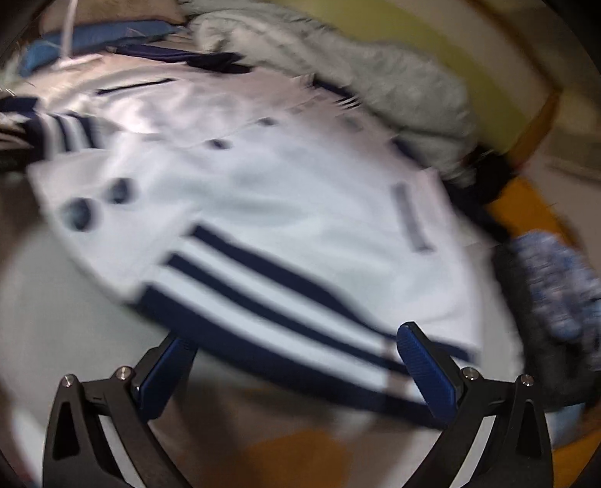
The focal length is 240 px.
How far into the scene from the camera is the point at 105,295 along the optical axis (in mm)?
83

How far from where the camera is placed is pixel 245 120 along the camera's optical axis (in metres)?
0.24

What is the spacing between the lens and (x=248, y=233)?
12.2 centimetres

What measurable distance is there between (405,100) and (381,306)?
2.222 ft

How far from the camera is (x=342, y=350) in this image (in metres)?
0.10

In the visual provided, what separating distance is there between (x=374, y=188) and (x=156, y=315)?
0.23m

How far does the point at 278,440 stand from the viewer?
8.1cm

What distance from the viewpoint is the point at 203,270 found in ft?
0.33

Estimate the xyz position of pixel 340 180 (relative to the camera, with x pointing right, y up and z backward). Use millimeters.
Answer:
(37, 60, -215)

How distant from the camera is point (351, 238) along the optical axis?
0.15 m

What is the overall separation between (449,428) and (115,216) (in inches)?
6.11

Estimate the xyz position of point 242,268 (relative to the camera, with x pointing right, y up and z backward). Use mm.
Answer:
(-27, -11, -108)

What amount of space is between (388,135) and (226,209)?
0.61 meters

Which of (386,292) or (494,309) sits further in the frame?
(494,309)

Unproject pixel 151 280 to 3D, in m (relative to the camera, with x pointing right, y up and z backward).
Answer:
(-0.063, -0.015, -0.085)

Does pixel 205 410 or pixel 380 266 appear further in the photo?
pixel 380 266

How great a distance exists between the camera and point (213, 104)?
0.24 meters

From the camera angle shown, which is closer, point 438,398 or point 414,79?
point 438,398

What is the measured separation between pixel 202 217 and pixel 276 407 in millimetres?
102

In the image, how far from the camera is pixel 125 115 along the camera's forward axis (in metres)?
0.16

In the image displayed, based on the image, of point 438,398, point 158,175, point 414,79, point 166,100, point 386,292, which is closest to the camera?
point 438,398

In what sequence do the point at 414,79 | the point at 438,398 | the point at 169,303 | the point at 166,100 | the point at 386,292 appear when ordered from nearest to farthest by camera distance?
the point at 438,398
the point at 169,303
the point at 386,292
the point at 166,100
the point at 414,79

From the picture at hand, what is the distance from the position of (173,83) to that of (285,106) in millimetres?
186
